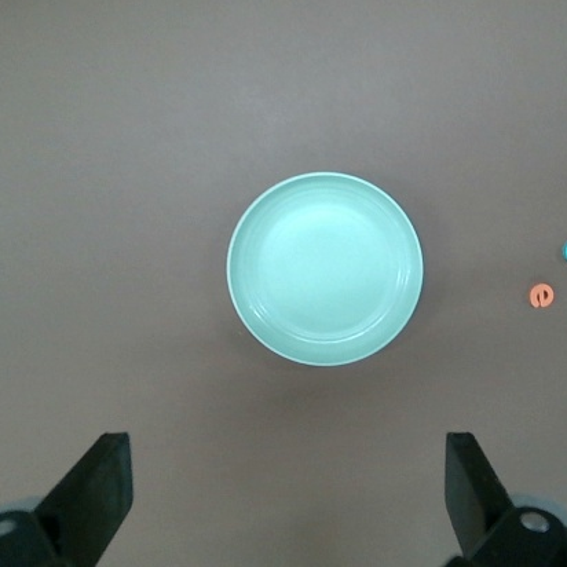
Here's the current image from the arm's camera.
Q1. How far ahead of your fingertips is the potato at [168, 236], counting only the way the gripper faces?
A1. This photo doesn't show any potato.

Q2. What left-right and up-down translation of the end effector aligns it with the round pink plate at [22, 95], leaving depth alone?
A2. This photo doesn't show any round pink plate.

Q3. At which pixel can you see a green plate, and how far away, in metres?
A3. [326, 267], 0.556 m

